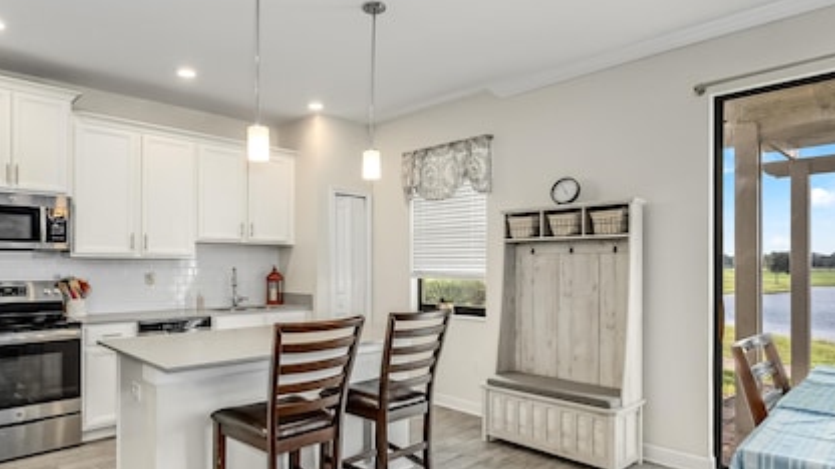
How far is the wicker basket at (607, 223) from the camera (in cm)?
361.7
